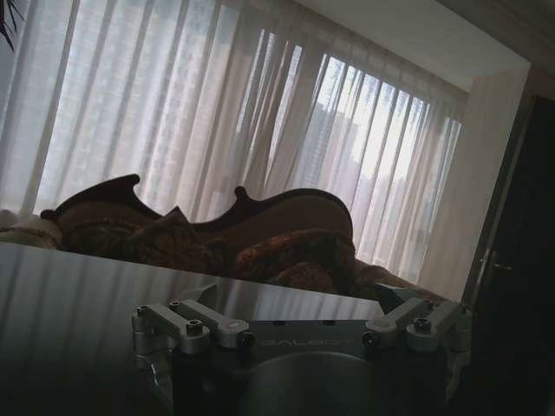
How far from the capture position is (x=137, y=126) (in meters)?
2.18

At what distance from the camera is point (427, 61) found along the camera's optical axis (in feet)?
8.34

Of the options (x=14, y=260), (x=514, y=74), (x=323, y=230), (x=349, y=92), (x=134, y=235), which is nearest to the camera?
(x=14, y=260)

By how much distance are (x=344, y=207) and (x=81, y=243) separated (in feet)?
4.71

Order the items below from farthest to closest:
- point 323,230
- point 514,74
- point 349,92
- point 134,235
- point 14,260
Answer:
point 349,92 → point 514,74 → point 323,230 → point 134,235 → point 14,260

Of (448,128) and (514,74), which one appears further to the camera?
(448,128)

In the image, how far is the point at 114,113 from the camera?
2121 millimetres

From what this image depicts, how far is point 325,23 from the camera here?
256.4 centimetres

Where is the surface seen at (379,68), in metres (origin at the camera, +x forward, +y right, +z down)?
(2.818, 0.831, -1.186)

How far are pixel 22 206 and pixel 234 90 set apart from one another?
1.50 meters

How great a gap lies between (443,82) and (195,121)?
2261mm

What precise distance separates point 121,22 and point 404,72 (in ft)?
7.23

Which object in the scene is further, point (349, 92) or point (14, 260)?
point (349, 92)

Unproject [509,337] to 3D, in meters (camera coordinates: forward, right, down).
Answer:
(2.211, 1.504, 0.820)

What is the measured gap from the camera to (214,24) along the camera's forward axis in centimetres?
226.4

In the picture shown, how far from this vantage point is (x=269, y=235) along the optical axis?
6.251ft

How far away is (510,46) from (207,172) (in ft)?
6.79

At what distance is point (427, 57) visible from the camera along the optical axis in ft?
8.17

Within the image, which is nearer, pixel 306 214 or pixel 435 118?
pixel 306 214

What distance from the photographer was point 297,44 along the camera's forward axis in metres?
2.53

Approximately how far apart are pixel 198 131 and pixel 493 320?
7.544ft

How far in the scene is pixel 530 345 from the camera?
225.7cm

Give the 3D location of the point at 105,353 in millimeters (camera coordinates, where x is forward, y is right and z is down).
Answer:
(299, -153, 124)
